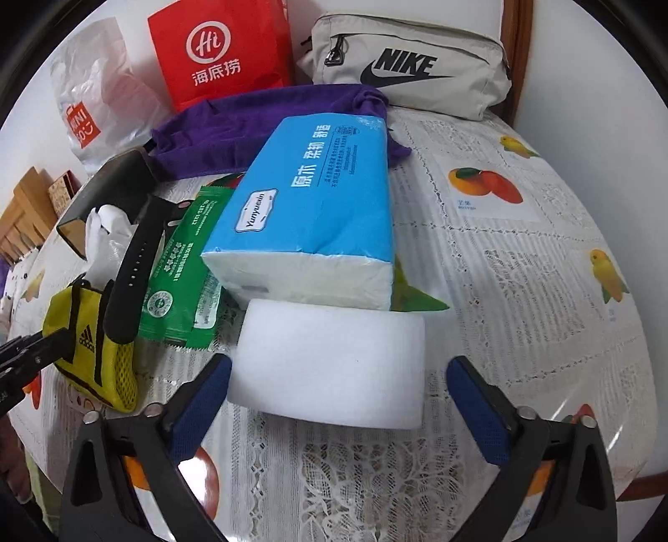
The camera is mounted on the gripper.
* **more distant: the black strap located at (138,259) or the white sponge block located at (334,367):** black strap
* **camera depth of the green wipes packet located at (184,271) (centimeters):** 13
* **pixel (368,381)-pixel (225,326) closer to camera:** pixel (368,381)
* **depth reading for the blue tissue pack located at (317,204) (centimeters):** 11
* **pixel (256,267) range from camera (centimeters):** 11
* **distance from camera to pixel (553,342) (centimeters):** 12
